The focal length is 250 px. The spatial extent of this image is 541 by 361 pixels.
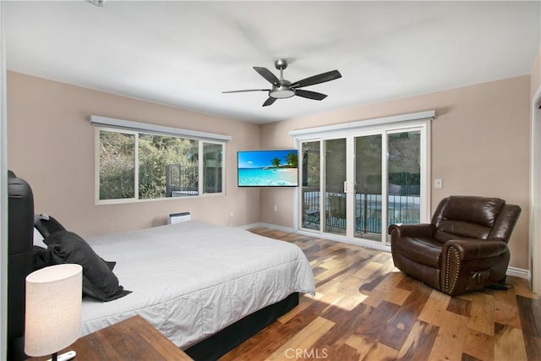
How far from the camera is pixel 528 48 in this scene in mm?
2424

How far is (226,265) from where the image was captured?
1.92 meters

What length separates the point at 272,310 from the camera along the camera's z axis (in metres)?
2.16

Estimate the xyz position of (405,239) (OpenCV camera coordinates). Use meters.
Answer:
(1.66, 0.73, 3.09)

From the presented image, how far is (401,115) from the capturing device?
3.88m

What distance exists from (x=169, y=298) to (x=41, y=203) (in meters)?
2.82

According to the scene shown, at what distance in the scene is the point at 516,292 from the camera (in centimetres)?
267

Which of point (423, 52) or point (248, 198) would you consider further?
point (248, 198)

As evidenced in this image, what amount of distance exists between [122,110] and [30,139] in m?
1.16

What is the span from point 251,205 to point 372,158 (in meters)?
2.85

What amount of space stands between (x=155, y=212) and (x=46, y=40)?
8.74ft

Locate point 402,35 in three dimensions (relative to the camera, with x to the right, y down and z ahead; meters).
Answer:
(1.15, -1.26, 2.19)

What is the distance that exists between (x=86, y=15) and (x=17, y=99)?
194 cm

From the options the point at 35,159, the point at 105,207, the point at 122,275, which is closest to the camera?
the point at 122,275

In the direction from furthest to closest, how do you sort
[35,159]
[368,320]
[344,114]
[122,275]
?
1. [344,114]
2. [35,159]
3. [368,320]
4. [122,275]

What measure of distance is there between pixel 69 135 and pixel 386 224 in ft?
16.1

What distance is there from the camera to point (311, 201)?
5.31m

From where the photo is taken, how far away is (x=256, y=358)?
1760 mm

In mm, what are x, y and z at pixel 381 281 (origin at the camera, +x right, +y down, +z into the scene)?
(1313, 1198, 2963)

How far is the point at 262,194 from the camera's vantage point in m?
6.05

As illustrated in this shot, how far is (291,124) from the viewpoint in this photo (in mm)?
5422

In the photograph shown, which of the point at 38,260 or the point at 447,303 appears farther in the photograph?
the point at 447,303

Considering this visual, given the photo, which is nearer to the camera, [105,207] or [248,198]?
[105,207]
